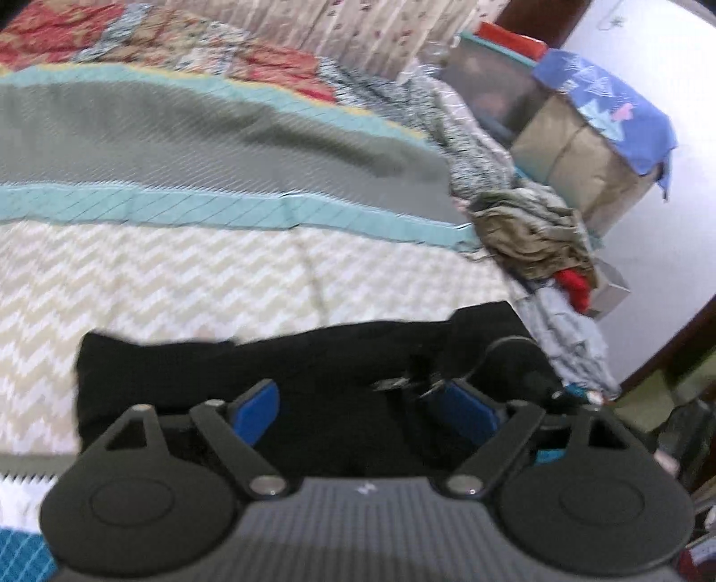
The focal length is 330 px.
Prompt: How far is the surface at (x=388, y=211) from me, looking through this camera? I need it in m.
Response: 0.597

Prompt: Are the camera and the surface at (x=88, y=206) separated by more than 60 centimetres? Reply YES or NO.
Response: NO.

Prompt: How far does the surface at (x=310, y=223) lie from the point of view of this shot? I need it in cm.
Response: 45.1

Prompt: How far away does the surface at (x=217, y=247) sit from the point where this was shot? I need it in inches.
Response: 14.1

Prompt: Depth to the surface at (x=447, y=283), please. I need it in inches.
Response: 20.2

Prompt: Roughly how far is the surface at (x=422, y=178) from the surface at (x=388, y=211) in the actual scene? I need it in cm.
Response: 20.7

